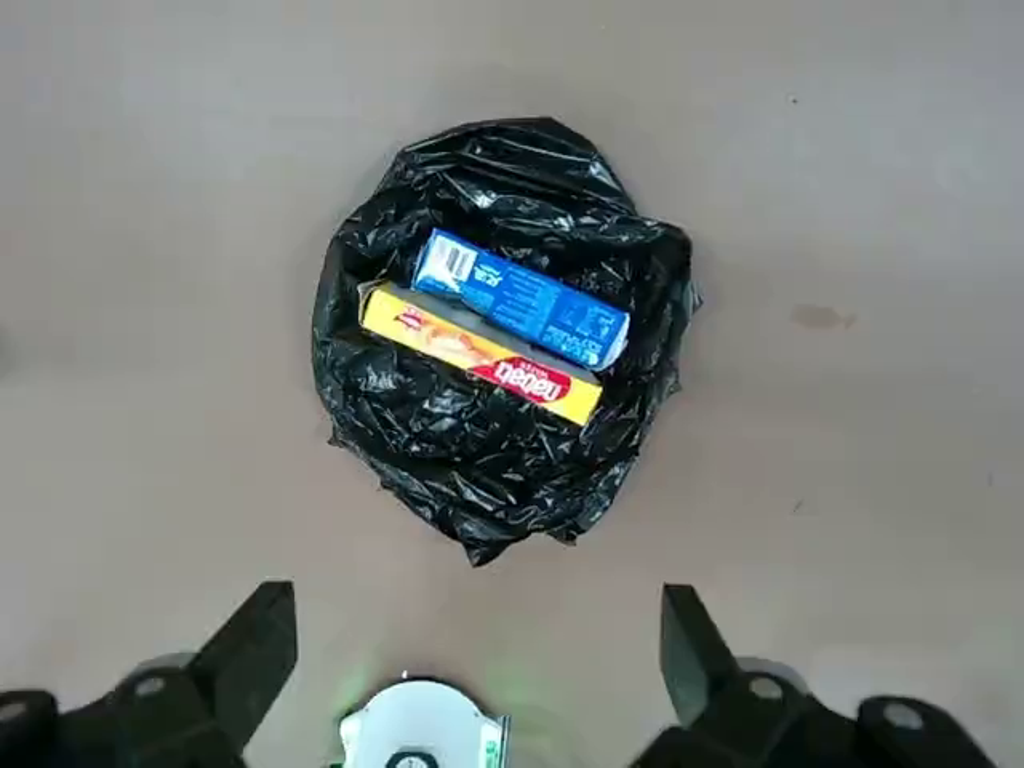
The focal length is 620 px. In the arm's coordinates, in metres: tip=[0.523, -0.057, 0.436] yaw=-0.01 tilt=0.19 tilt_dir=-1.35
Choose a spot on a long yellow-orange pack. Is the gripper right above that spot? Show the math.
Long yellow-orange pack: pixel (445, 332)
Where the gripper would land: (491, 316)
Error right in the image ≈ -0.036 m
Error up in the image ≈ -0.006 m
Image right, in the arm's axes = (cos(yaw), sin(yaw)) = (cos(-0.01), sin(-0.01)) = (1.000, -0.010)
Image up, in the arm's axes = (-sin(yaw), cos(yaw)) = (0.010, 1.000)
Move = error right × image right + error up × image up = -0.036 × (1.000, -0.010) + (-0.006) × (0.010, 1.000) = (-0.036, -0.006) m
New position = tip + move = (0.523, -0.057) + (-0.036, -0.006) = (0.487, -0.063) m
Length of the move = √((-0.036)² + (-0.006)²) = 0.036 m
Lined up (within 0.02 m)? 0.036 ≥ 0.02, so no
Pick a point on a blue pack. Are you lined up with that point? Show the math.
Blue pack: pixel (532, 304)
Where the gripper would land: (491, 316)
Error right in the image ≈ 0.033 m
Error up in the image ≈ 0.008 m
Image right, in the arm's axes = (cos(yaw), sin(yaw)) = (cos(-0.01), sin(-0.01)) = (1.000, -0.010)
Image up, in the arm's axes = (-sin(yaw), cos(yaw)) = (0.010, 1.000)
Move = error right × image right + error up × image up = 0.033 × (1.000, -0.010) + 0.008 × (0.010, 1.000) = (0.033, 0.008) m
New position = tip + move = (0.523, -0.057) + (0.033, 0.008) = (0.556, -0.049) m
Length of the move = √(0.033² + 0.008²) = 0.034 m
Lined up (within 0.02 m)? 0.034 ≥ 0.02, so no
